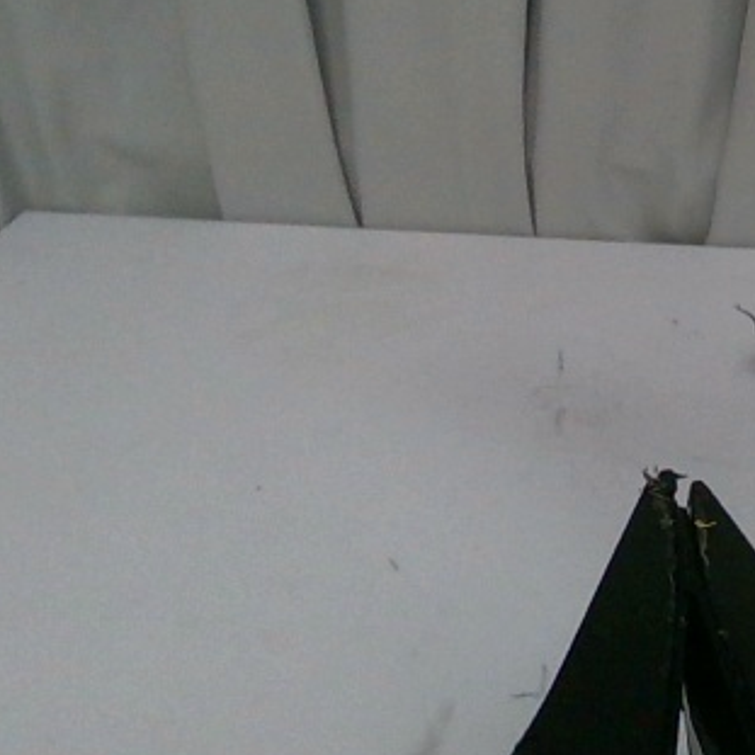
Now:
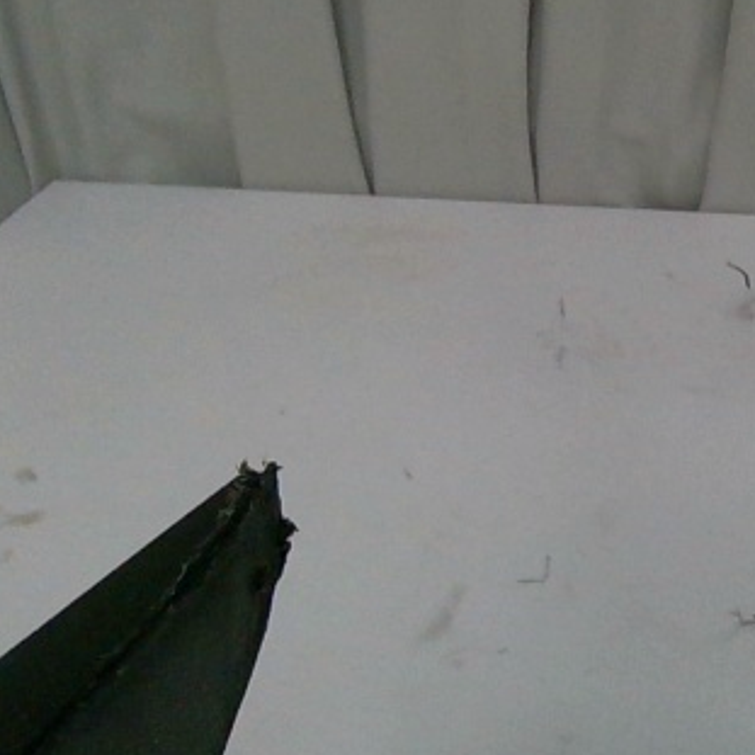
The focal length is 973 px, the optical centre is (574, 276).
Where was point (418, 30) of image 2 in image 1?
[406, 58]
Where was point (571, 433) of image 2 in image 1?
[570, 511]
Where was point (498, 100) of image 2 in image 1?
[493, 131]
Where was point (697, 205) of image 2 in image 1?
[705, 239]
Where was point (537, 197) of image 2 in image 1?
[534, 231]
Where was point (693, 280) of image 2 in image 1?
[699, 325]
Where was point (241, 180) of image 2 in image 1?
[220, 212]
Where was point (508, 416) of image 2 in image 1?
[502, 490]
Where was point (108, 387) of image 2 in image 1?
[71, 456]
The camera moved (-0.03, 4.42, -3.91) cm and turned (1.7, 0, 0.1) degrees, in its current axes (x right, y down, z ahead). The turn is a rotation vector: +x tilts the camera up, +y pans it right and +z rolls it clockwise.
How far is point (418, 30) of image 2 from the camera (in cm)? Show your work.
In image 1: (406, 58)
Lens distortion: small
With the camera's turn undone = (406, 58) rotated by (-1.7, 0, -0.1) degrees = (407, 88)
Shift in y = 88 - 30 = 58 px
Pixels from centre = 88 - 276 = -188 px
Depth = (focal length * move down - pixels from centre * move ahead) / shift = (973 * 4.42 - (-188) * (-3.91)) / 58 = (4300.66 - 735.08) / 58 = 3565.58 / 58 = 61.5 cm
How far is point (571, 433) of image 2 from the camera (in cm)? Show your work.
In image 1: (570, 511)
Lens distortion: small
With the camera's turn undone = (570, 511) rotated by (-1.7, 0, -0.1) degrees = (570, 542)
Shift in y = 542 - 433 = 109 px
Pixels from centre = 542 - 276 = 266 px
Depth = (focal length * move down - pixels from centre * move ahead) / shift = (973 * 4.42 - 266 * (-3.91)) / 109 = (4300.66 - (-1040.06)) / 109 = 5340.72 / 109 = 49.0 cm
